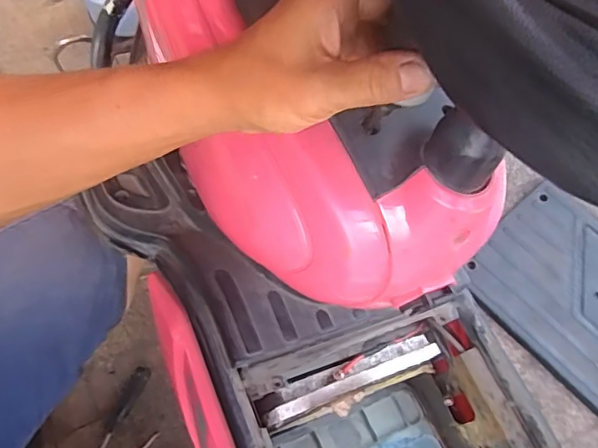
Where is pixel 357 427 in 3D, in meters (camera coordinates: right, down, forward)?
(0.058, 0.205, 0.559)

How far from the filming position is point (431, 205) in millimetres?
340

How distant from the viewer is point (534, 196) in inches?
34.56

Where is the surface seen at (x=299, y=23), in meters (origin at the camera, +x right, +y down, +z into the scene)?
(0.000, -0.098, 0.280)

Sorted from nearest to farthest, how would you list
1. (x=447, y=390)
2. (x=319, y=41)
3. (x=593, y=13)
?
(x=593, y=13)
(x=319, y=41)
(x=447, y=390)

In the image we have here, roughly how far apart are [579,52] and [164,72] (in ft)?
0.660

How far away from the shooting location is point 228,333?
0.435m

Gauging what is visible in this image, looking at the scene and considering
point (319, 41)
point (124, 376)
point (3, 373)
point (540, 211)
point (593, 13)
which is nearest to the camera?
point (593, 13)

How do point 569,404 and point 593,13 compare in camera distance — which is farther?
point 569,404

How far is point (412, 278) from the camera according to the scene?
14.87 inches

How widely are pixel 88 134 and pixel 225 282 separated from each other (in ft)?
0.652

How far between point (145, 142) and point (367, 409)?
1.267ft

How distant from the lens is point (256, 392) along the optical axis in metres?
0.437

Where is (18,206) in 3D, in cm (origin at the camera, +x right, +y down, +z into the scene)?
(-15.7, -1.0, 30.7)

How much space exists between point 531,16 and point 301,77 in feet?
0.420

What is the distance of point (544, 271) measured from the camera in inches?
32.38

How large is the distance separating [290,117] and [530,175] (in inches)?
27.84

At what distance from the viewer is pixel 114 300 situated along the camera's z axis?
569 millimetres

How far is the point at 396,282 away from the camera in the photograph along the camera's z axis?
0.381 metres

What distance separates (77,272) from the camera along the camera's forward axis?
0.530 metres

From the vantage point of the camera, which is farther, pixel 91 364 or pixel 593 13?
pixel 91 364

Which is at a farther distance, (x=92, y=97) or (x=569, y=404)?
(x=569, y=404)

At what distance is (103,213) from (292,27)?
1.013 ft
